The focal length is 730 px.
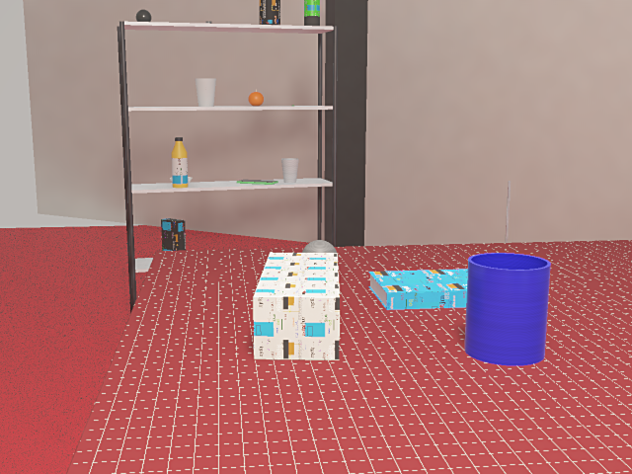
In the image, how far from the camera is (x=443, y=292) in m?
0.967

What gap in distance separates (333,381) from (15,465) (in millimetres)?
1478

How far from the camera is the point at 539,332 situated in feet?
2.517

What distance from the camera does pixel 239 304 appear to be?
983 millimetres

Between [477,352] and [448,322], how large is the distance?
131 millimetres

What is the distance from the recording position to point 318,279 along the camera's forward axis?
2.732 feet

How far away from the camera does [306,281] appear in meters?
0.823

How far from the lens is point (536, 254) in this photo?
130.5 centimetres

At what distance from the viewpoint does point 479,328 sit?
774 mm

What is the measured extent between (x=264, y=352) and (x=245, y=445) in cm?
19.5

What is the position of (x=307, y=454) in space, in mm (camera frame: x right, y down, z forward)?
(-7, 170, 571)

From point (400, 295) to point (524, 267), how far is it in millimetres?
192

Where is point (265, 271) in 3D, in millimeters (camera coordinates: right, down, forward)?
(-61, 41, 874)

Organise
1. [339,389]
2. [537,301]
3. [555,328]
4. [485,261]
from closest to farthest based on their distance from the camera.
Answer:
[339,389] < [537,301] < [485,261] < [555,328]

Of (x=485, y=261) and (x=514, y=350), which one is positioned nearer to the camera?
(x=514, y=350)

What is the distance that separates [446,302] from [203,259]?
467mm

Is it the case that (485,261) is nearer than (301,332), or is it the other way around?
(301,332)

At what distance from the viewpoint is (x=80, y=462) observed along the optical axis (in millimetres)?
555

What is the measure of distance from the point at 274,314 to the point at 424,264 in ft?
1.678

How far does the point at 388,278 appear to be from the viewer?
40.57 inches

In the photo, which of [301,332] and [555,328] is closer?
[301,332]

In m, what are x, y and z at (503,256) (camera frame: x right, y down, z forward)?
(0.209, 0.022, 0.825)

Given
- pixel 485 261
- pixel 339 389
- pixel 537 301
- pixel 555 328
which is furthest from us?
pixel 555 328
